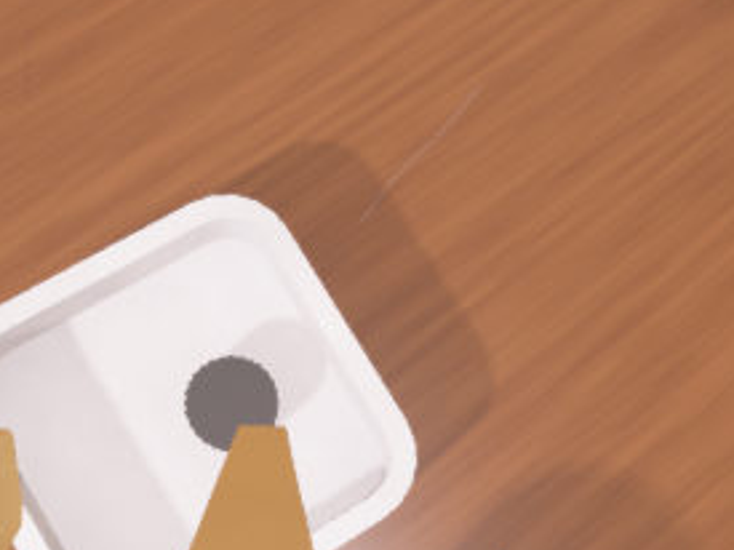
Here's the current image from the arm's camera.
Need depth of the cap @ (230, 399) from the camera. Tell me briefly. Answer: The depth is 0.305 meters.
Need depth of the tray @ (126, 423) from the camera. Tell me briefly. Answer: The depth is 0.313 meters.
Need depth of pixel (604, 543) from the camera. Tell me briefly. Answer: The depth is 0.322 meters.
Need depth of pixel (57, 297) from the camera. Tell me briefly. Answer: The depth is 0.298 meters.
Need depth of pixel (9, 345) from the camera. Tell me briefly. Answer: The depth is 0.309 meters.
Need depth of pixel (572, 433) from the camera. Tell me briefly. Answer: The depth is 0.330 meters.
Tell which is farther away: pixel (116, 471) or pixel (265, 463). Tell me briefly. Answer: Pixel (116, 471), by depth.
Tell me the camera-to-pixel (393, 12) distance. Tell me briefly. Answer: Approximately 0.361 meters.
